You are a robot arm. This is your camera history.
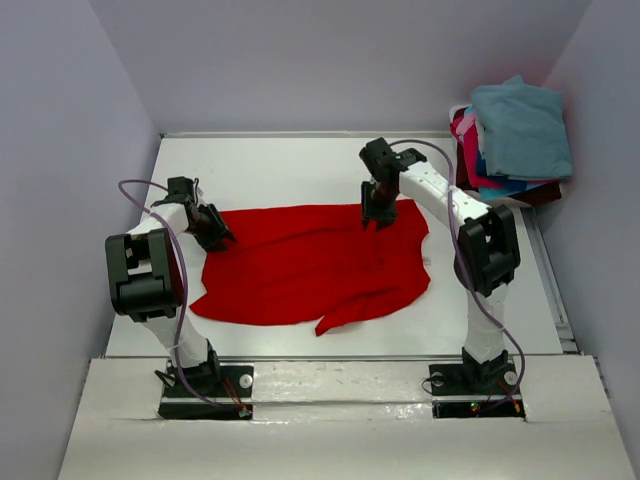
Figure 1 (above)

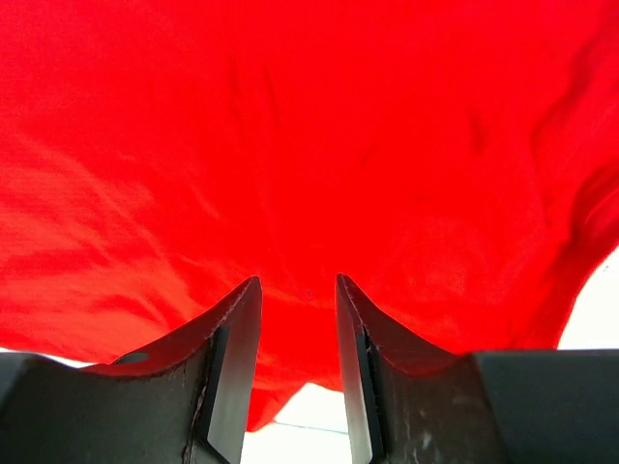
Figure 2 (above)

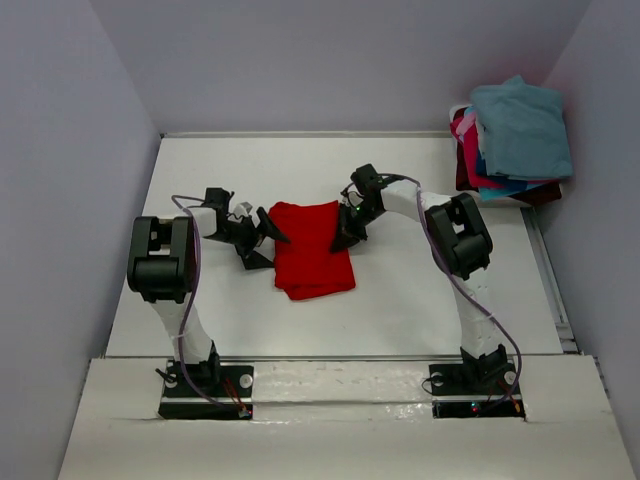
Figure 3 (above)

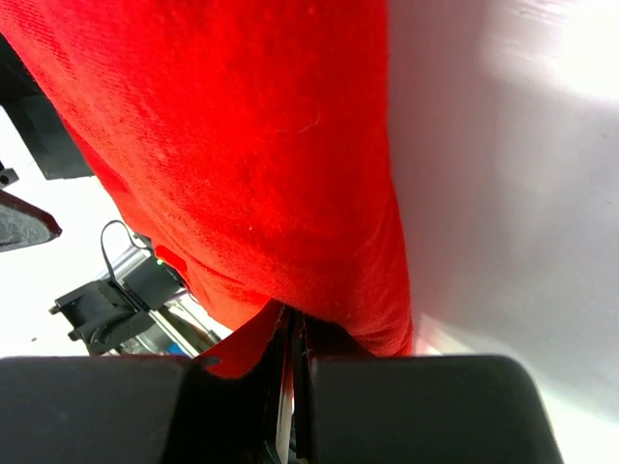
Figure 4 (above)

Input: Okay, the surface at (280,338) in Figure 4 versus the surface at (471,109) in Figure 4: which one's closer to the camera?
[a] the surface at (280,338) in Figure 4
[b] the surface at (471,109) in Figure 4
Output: b
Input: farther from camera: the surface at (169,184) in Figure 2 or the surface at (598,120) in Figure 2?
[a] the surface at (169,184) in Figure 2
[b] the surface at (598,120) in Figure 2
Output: a
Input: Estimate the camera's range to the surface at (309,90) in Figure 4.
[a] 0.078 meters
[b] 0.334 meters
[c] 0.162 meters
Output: a
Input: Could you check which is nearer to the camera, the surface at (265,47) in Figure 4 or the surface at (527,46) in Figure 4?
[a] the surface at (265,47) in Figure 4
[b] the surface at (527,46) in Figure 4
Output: b
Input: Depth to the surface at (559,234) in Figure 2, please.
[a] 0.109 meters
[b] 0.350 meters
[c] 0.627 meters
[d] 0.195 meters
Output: d
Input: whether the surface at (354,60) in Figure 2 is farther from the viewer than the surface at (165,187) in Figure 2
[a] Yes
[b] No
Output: b
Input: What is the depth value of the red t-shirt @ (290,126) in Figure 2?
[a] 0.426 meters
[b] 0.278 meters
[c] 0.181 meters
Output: c
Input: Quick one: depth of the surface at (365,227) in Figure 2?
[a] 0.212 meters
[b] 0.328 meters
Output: a
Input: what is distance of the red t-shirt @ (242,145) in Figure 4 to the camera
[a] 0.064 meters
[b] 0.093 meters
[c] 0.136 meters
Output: b
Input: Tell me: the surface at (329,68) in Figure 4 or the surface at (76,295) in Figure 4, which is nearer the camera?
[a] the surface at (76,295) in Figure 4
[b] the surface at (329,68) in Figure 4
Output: b
